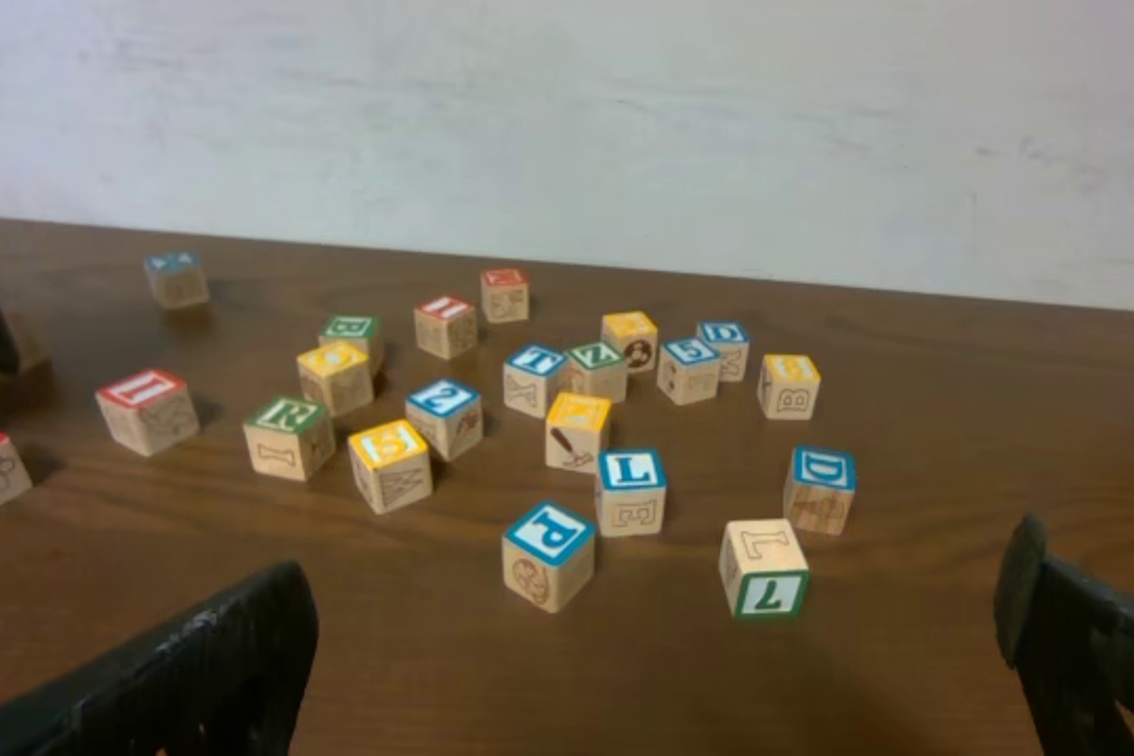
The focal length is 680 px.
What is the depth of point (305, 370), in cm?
38.6
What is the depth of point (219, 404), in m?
0.402
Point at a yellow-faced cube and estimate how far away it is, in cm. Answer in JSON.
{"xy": [389, 450], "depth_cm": 33.0}
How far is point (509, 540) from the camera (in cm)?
28.3
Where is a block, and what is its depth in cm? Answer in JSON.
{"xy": [553, 536], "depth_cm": 28.6}
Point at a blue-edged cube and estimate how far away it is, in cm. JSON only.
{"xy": [631, 479], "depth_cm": 32.2}
